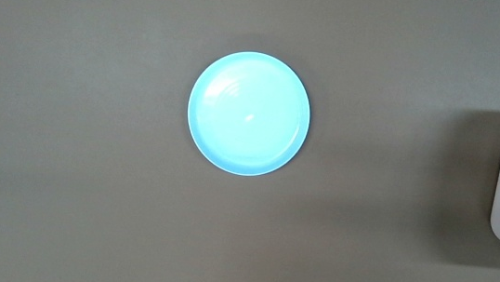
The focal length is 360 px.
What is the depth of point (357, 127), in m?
0.566
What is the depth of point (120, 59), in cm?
55.2
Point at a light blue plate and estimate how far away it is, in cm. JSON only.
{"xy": [249, 114], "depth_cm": 56.0}
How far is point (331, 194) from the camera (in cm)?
58.6
